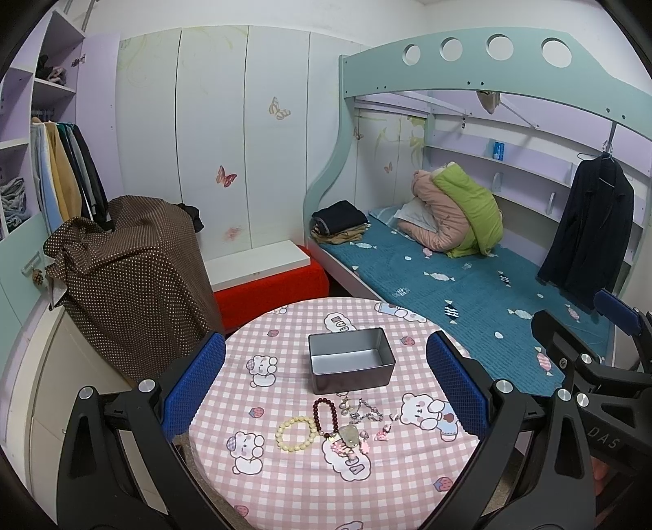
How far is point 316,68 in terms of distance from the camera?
1234mm

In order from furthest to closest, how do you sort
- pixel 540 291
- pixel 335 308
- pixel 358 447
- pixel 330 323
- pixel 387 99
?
pixel 387 99 → pixel 540 291 → pixel 335 308 → pixel 330 323 → pixel 358 447

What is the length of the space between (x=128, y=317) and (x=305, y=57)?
5.389ft

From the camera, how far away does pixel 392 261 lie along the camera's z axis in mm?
1374

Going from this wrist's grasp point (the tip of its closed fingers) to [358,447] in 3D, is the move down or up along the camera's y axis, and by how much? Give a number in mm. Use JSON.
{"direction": "down", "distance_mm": 259}

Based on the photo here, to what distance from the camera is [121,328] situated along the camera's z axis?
639 millimetres

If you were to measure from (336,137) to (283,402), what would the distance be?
5.183 ft

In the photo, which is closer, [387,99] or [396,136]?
[387,99]

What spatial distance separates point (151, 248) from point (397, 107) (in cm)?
187.7

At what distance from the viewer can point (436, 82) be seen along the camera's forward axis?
31.19 inches

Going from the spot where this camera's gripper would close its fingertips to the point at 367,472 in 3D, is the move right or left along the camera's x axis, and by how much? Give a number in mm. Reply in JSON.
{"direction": "right", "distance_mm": 62}

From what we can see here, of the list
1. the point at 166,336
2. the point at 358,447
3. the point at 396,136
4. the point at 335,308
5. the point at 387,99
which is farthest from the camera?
the point at 396,136

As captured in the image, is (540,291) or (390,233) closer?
(540,291)

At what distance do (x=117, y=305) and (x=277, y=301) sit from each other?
35.92 inches

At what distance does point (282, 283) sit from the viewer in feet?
4.56

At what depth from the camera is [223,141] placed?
3.977ft

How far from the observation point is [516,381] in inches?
24.53

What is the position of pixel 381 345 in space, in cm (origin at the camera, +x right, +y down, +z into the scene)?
(10.9, 16.5, 46.8)

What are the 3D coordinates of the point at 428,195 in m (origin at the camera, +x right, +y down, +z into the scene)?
(0.651, -0.425, 1.469)

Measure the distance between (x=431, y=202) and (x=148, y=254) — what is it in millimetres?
1512

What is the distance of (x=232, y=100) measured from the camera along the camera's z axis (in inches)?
44.08

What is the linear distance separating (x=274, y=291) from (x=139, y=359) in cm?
82.2

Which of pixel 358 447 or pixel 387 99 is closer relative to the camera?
pixel 358 447

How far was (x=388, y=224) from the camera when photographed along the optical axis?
1817 mm

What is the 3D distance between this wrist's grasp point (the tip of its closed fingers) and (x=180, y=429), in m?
0.09

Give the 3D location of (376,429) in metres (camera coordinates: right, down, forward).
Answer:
(0.083, 0.277, 0.342)

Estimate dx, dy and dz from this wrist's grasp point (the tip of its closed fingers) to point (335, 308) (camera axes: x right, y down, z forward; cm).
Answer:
(2.4, 8.0, 49.1)
